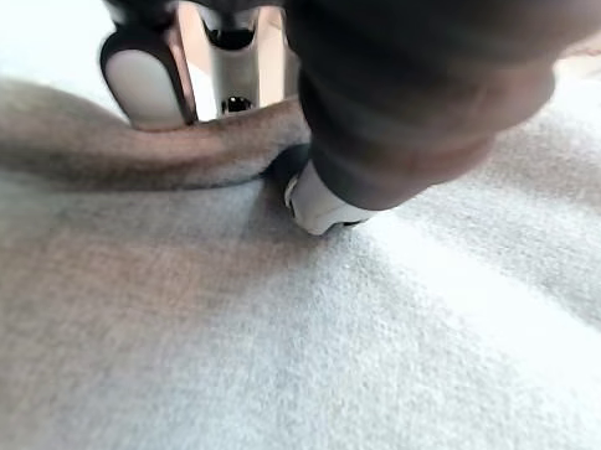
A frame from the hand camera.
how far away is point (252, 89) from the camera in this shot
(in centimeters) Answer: About 12.2 centimeters.
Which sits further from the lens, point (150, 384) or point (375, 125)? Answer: It would be point (150, 384).
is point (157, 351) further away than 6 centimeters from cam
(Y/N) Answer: Y.
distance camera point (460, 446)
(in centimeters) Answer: 10.1 centimeters from the camera.
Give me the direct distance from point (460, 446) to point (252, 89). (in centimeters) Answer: Estimated: 12.1 centimeters.
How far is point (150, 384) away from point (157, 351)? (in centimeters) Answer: 0.9 centimeters
